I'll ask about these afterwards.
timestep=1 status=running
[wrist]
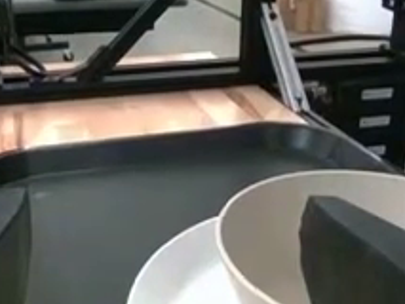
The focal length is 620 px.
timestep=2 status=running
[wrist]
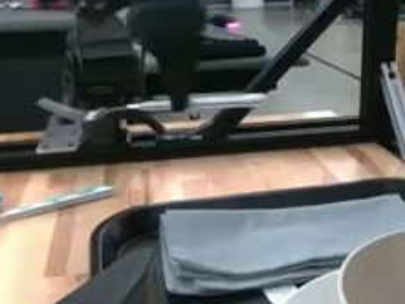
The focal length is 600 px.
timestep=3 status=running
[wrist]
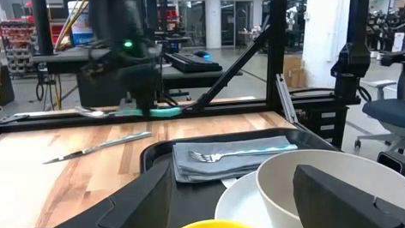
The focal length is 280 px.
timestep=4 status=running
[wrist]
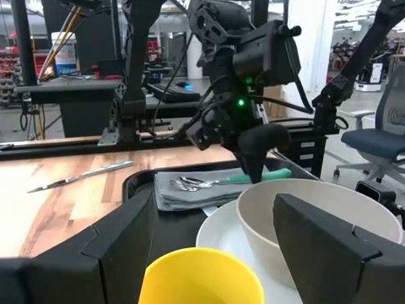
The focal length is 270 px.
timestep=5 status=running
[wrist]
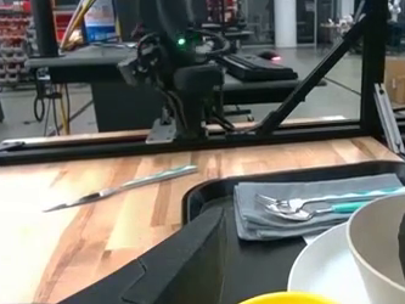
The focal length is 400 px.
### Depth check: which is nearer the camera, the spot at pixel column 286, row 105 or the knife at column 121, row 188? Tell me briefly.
That's the knife at column 121, row 188.

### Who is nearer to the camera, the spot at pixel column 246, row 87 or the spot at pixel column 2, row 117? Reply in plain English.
The spot at pixel column 246, row 87, by the look of it.

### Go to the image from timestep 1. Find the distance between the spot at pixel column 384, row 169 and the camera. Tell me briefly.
Its depth is about 0.536 m.

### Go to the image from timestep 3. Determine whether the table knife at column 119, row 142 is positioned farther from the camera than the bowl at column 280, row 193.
yep

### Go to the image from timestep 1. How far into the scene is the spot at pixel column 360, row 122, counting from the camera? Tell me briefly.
0.923 m or so.

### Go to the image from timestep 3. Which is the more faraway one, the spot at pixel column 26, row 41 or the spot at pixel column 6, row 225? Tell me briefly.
The spot at pixel column 26, row 41 is deeper.

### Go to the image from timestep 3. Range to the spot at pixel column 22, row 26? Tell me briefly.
I'd say 4.065 m.

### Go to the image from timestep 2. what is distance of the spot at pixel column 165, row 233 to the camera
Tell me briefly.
The depth is 0.533 m.

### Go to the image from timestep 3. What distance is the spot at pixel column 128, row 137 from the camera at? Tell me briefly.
I'd estimate 0.644 m.

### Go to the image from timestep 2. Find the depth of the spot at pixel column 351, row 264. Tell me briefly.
It's roughly 0.345 m from the lens.

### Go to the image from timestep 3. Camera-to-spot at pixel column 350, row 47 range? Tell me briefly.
Approximately 0.782 m.

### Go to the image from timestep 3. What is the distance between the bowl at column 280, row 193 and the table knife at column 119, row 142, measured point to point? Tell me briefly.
I get 0.393 m.

